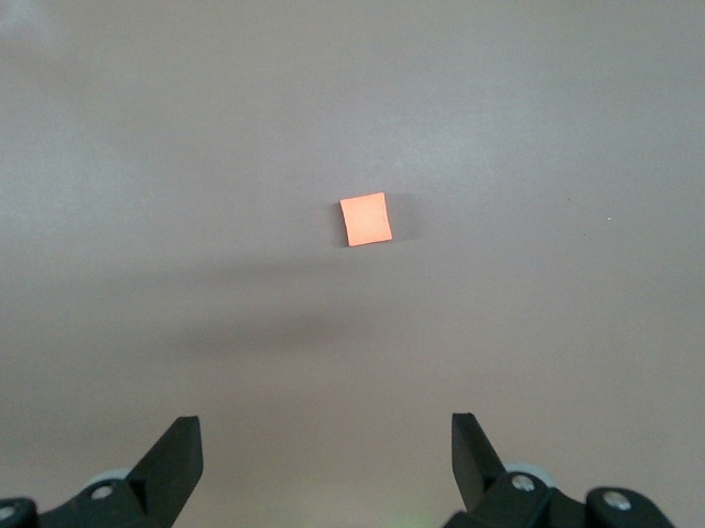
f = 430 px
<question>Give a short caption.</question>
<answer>A small orange block sits alone on a plain grey surface in front of a black robot gripper.</answer>
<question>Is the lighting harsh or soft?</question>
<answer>Soft, with faint shadows</answer>
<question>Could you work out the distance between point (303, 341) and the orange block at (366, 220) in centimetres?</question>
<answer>21.3 cm.</answer>
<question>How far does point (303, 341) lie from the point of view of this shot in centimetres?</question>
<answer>65.3 cm.</answer>
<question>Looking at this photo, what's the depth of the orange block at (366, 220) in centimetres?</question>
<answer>58.1 cm.</answer>
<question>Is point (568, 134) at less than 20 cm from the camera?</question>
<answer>Nope.</answer>
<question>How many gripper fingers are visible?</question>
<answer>Two</answer>
